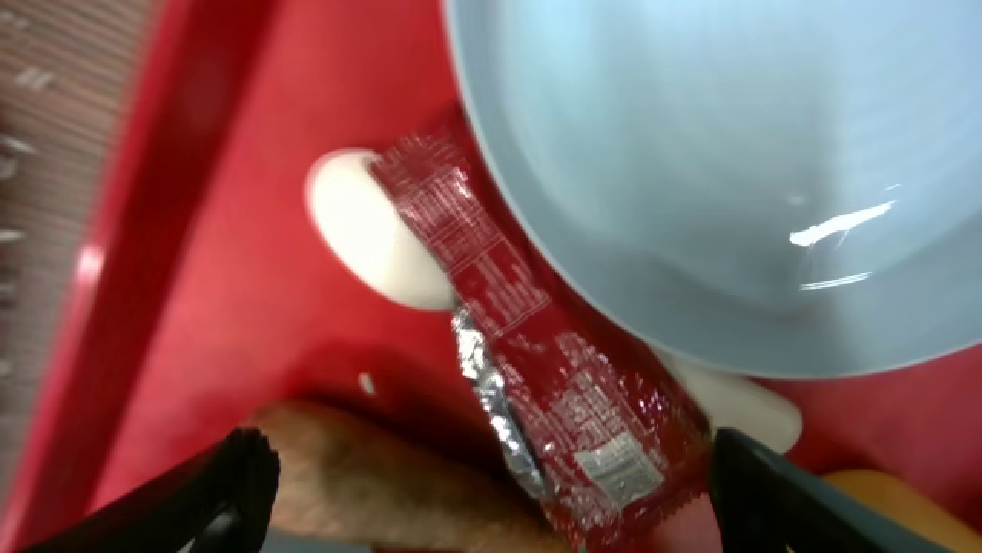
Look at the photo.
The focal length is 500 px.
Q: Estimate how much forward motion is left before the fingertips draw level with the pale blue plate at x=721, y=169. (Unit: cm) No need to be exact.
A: About 5 cm.
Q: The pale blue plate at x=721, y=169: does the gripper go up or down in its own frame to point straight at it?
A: It's up.
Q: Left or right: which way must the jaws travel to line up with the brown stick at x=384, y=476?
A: Left, as far as I can tell.
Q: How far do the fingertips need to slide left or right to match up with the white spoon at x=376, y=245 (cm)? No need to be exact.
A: It's 3 cm left.
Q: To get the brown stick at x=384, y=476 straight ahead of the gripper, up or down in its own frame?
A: Shift down.
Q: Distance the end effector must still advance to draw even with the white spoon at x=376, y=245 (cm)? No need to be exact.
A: That'd be 4 cm.
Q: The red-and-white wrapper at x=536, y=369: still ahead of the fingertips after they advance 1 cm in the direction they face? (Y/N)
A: Y
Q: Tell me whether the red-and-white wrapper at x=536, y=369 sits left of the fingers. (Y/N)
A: N
